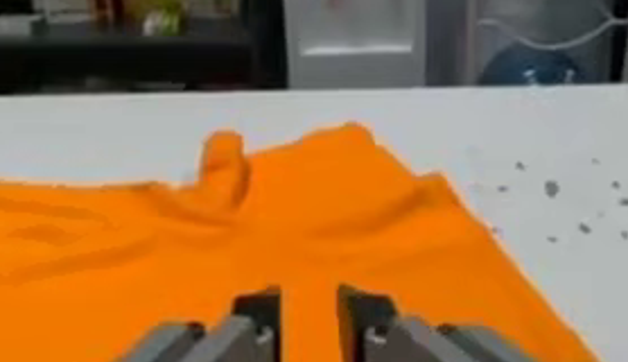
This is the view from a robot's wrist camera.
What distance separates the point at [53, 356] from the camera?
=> Its depth is about 13.7 in.
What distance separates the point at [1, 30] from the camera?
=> Its depth is about 69.9 in.
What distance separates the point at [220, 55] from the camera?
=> Its depth is about 77.7 in.
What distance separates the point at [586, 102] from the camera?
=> Its depth is about 21.7 in.
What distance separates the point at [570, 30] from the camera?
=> Its depth is about 73.1 in.
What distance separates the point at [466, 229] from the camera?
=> Its depth is about 16.4 in.
